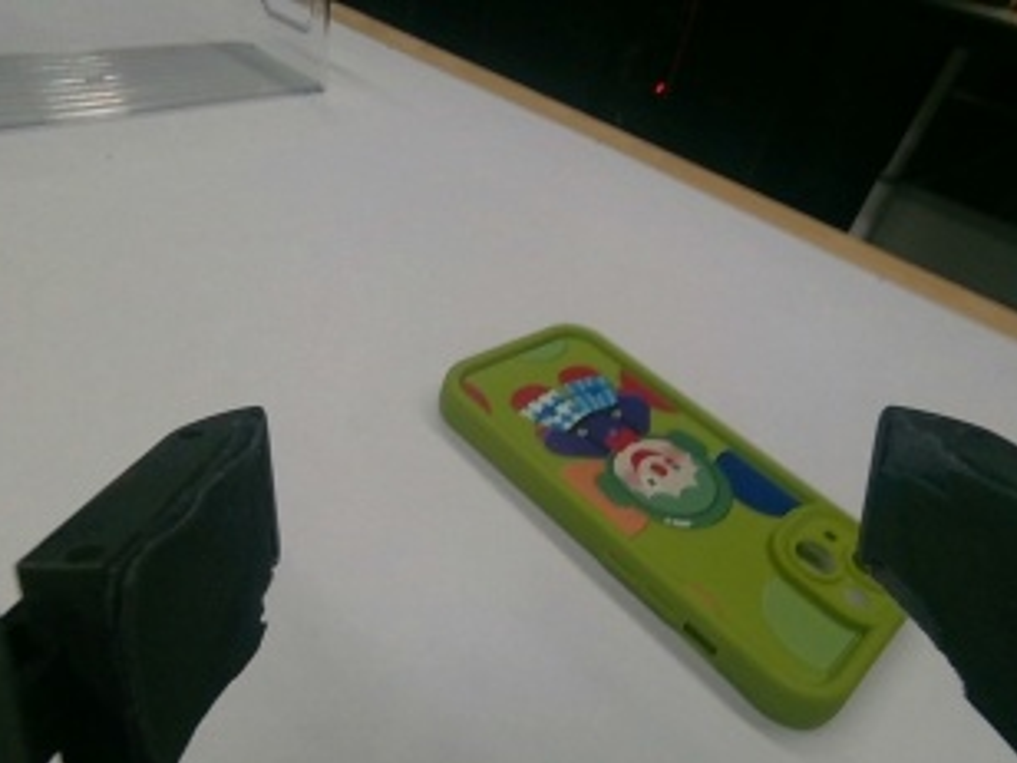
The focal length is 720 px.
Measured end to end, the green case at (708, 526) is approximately 14.5 cm.
